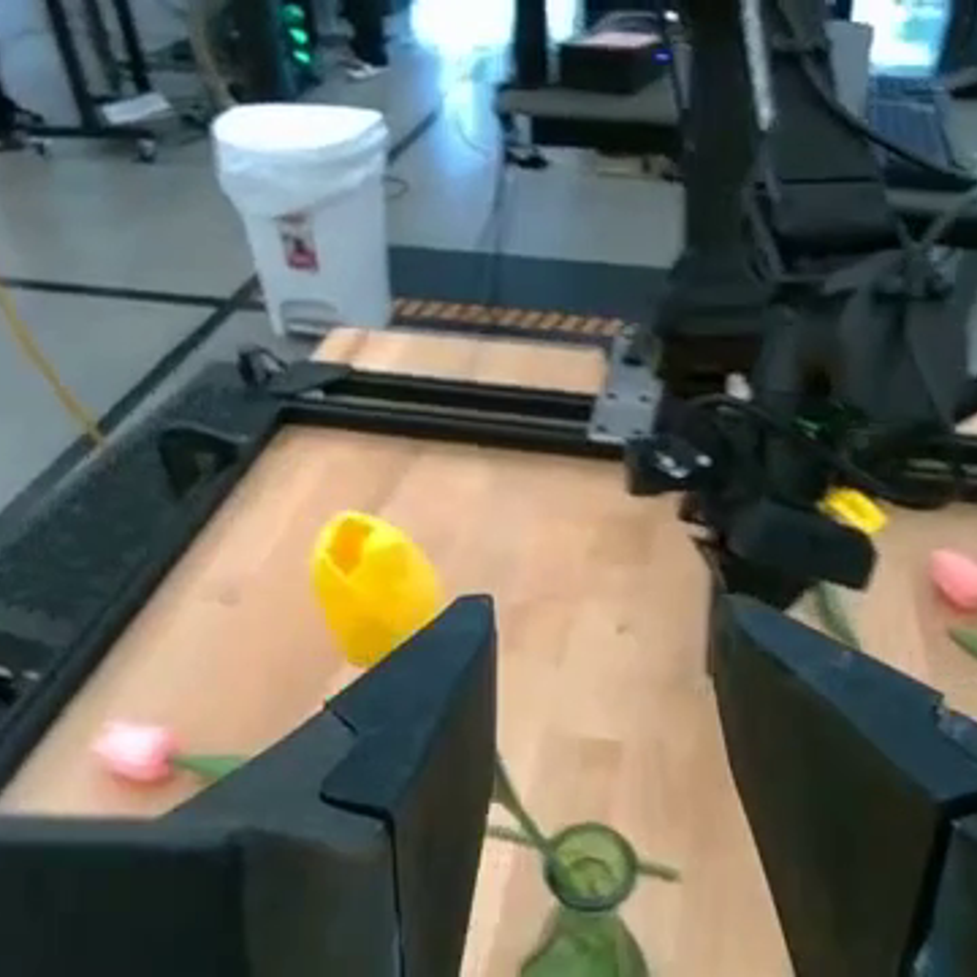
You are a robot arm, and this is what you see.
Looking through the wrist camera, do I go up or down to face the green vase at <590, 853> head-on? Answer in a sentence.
For pointing at the green vase at <590, 853>, the required shift in the wrist image is down.
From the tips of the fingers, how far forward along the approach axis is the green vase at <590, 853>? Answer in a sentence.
Counting only the direction the gripper points, the green vase at <590, 853> is ahead of the jaw tips by 18.2 centimetres.
